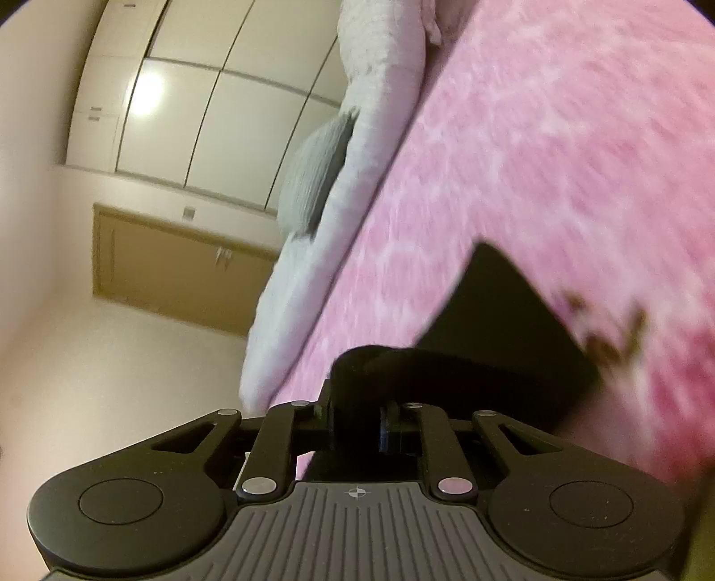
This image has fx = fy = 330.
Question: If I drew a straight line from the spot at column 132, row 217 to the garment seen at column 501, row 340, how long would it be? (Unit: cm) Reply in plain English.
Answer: The garment seen at column 501, row 340 lies at a distance from the spot at column 132, row 217 of about 266.8 cm.

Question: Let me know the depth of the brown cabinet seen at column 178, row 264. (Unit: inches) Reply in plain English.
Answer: Looking through the camera, the brown cabinet seen at column 178, row 264 is about 93.2 in away.

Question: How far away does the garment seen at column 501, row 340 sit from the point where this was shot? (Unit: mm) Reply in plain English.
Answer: From the lens, the garment seen at column 501, row 340 is about 319 mm away.

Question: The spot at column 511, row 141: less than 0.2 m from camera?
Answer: Nope

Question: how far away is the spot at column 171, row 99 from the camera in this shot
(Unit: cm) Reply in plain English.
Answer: Measured from the camera, the spot at column 171, row 99 is 167.1 cm away.

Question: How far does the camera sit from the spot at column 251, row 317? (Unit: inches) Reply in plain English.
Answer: From the lens, the spot at column 251, row 317 is about 109.4 in away.

